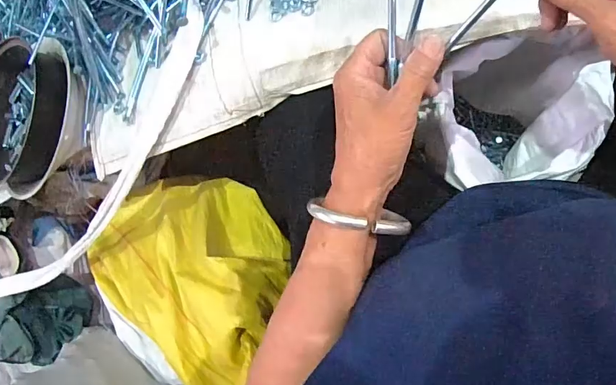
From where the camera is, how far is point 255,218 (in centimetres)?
62.0

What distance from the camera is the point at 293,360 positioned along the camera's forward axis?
1.078 feet

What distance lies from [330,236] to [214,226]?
1.066 ft

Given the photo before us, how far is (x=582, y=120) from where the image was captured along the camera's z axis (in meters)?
0.466

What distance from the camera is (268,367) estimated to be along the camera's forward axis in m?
0.341

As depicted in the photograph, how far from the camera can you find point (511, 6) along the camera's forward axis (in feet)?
1.182

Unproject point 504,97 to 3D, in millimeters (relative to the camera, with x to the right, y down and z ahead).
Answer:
(379, -197, 808)

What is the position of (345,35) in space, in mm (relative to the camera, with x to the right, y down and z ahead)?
(28, -148, 403)

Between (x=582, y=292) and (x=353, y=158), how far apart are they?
0.176 m

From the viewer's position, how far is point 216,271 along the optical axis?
521 millimetres

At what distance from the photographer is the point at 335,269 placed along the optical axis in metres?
0.326

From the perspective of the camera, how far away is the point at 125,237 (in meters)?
0.633

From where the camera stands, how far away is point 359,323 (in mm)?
304

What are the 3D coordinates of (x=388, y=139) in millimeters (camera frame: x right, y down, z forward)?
(54, -36, 302)
